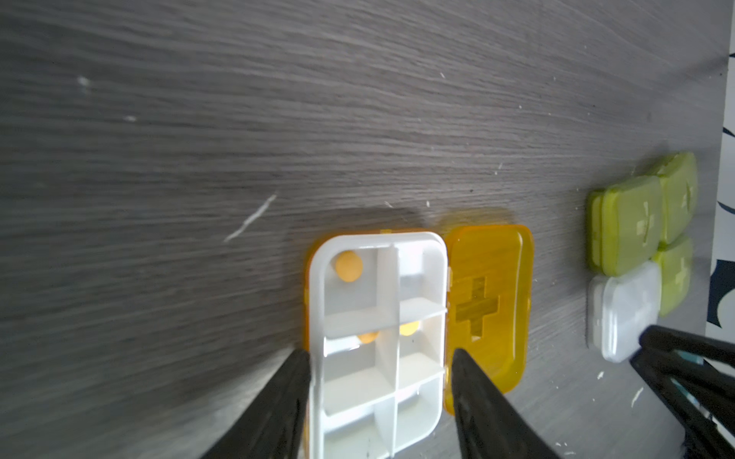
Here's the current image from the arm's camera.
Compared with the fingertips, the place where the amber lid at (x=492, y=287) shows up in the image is higher.
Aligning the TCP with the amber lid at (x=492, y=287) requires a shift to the right.
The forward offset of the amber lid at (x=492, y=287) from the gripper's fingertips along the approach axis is 6 cm.
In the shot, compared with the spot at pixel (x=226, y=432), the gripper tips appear higher.
